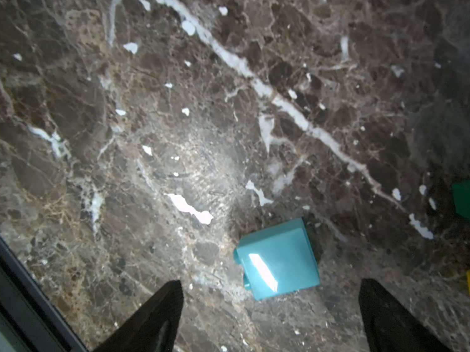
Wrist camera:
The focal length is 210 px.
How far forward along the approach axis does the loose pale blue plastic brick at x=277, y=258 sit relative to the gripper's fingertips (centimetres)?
1.8 centimetres

